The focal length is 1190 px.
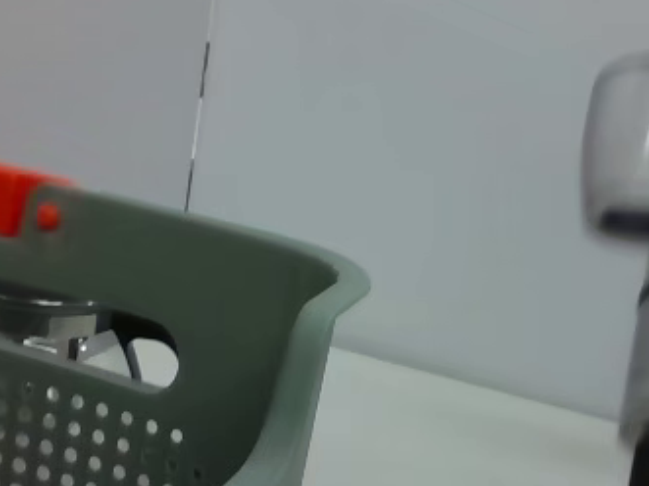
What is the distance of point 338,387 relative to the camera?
83.0 cm

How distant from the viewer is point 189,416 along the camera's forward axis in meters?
0.395

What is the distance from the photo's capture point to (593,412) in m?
0.867

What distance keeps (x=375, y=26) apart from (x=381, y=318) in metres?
0.216

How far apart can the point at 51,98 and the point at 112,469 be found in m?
0.364

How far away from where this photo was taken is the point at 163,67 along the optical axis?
33.90 inches

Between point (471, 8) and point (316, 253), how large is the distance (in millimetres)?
530

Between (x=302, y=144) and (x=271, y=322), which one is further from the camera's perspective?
(x=302, y=144)

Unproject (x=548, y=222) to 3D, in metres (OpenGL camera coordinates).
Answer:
(0.158, 0.014, -0.861)

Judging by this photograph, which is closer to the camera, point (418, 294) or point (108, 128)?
point (108, 128)

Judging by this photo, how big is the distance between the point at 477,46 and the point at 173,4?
215mm

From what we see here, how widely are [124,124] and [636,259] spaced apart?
36.5cm

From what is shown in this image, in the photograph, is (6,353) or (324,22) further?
(324,22)

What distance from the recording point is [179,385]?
396 mm

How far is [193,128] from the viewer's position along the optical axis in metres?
0.935

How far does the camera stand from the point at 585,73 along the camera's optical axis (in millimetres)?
838

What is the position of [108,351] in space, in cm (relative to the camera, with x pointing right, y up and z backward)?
(-10.7, -5.4, -58.6)

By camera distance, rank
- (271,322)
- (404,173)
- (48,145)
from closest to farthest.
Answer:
(271,322)
(48,145)
(404,173)

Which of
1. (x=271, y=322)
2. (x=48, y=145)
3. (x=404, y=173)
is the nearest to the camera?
(x=271, y=322)

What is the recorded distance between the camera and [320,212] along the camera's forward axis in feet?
3.017

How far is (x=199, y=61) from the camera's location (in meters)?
0.920

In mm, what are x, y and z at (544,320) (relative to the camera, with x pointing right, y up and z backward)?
(159, -57, -872)
